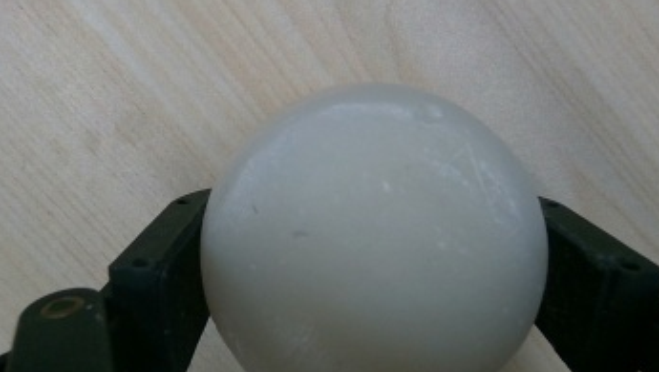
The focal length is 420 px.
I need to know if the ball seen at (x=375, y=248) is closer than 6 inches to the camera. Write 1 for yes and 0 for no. 1
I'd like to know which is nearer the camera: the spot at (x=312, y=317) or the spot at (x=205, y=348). The spot at (x=312, y=317)
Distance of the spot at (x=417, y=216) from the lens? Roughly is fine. 3 inches
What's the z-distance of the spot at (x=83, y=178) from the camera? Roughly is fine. 4 inches
